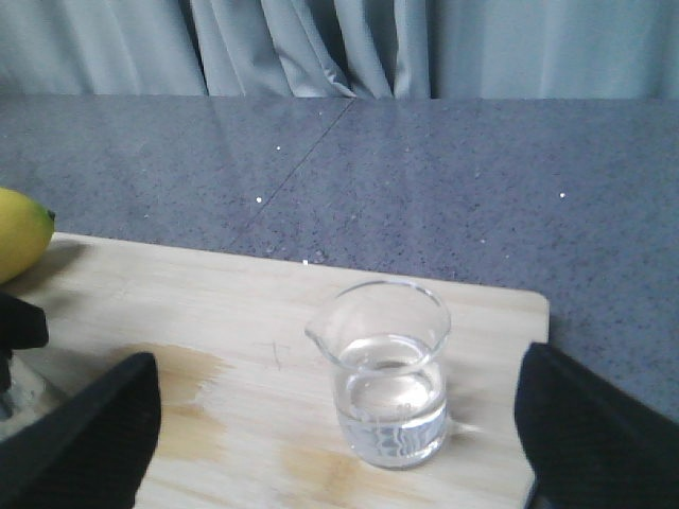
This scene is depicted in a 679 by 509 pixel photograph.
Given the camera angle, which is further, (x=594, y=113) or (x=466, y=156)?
(x=594, y=113)

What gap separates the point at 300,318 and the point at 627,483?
217 mm

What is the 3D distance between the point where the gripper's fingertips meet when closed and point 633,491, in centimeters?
5.9

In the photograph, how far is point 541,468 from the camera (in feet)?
0.347

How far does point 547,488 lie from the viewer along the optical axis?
103mm

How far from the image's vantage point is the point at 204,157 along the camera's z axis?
0.514 metres

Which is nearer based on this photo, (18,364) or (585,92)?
(18,364)

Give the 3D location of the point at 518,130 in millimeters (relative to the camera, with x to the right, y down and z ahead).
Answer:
(161, -104, 480)

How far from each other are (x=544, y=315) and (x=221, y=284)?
0.604ft

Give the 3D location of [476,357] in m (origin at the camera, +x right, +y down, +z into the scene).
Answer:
(0.063, 0.054, 0.246)

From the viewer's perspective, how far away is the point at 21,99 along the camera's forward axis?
0.751 m

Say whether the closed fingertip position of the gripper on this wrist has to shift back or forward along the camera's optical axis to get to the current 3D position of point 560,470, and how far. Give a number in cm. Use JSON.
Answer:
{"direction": "back", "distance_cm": 2.0}

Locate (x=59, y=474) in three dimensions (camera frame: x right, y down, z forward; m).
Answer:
(-0.040, 0.033, 0.075)

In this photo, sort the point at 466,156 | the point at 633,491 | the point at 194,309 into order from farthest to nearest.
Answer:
the point at 466,156 > the point at 194,309 > the point at 633,491

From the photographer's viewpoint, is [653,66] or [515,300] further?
[653,66]

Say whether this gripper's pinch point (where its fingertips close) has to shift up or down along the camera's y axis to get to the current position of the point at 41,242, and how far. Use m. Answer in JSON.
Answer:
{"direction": "up", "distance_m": 0.033}

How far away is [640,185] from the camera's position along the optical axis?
1.257 ft

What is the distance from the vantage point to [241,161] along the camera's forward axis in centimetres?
49.7

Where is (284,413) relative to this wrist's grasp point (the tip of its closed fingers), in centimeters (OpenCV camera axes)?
(-2.7, 4.4, 11.6)

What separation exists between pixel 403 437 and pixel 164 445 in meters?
0.106

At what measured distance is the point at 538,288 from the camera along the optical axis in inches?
12.07

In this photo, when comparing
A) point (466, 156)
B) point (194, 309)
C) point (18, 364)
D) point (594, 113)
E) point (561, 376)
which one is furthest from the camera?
point (594, 113)

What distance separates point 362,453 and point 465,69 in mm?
470

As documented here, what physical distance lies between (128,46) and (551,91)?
514 mm

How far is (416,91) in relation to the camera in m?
0.570

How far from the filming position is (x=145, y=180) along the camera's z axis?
487 millimetres

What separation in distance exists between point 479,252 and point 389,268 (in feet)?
0.196
